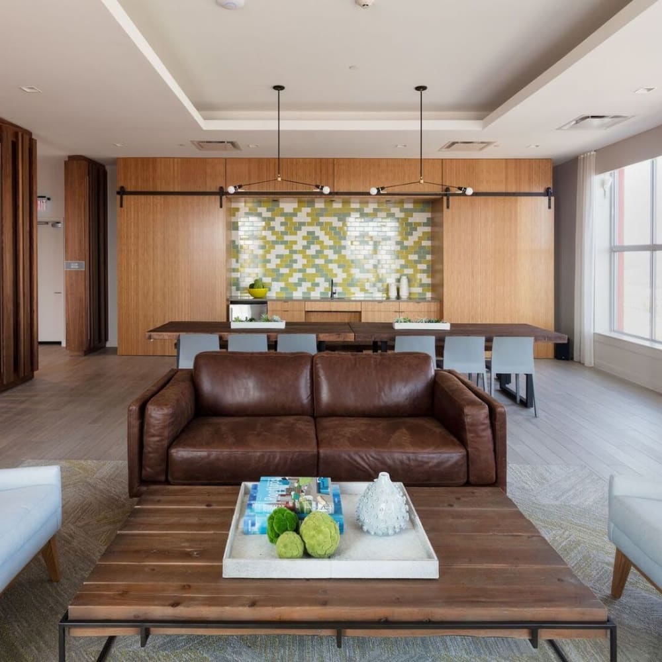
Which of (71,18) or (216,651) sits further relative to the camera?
(71,18)

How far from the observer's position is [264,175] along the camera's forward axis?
860 centimetres

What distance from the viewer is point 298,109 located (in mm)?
7270

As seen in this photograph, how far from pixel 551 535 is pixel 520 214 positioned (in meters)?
6.55

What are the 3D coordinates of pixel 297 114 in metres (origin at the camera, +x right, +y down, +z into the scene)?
(-0.40, -2.59, 7.36)

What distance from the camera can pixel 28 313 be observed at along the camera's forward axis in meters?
7.06

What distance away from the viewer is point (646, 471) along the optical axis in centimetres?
398

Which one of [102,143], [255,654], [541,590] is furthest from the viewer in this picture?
[102,143]

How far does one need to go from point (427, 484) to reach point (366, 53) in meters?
3.94

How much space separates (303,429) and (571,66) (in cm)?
360

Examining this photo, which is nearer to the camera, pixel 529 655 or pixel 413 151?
pixel 529 655

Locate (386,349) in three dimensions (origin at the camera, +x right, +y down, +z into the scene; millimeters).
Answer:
(536, 176, 5961)

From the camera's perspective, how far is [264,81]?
6191mm

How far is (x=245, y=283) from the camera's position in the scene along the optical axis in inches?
368

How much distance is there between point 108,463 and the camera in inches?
159

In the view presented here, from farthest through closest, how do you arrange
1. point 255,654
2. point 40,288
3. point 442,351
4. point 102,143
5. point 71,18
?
1. point 40,288
2. point 102,143
3. point 442,351
4. point 71,18
5. point 255,654

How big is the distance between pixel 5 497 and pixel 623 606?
2.39 m

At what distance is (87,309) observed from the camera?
9.15 metres

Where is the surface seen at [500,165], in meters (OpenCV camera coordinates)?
(2.39, -2.34, 8.66)

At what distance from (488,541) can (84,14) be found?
388cm

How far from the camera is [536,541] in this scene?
206cm

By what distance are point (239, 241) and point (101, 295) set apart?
242cm

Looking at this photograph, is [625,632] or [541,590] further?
[625,632]
